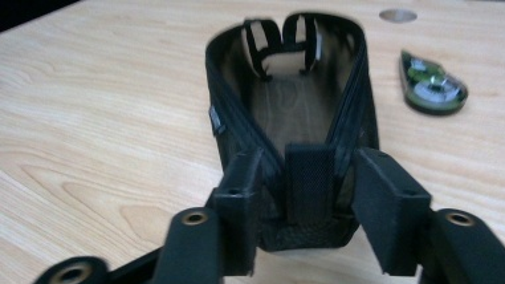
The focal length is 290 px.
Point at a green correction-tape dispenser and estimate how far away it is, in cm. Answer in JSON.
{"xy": [436, 93], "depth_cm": 24.0}
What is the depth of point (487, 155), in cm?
20.6
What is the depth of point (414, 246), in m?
0.075
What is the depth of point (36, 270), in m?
0.167
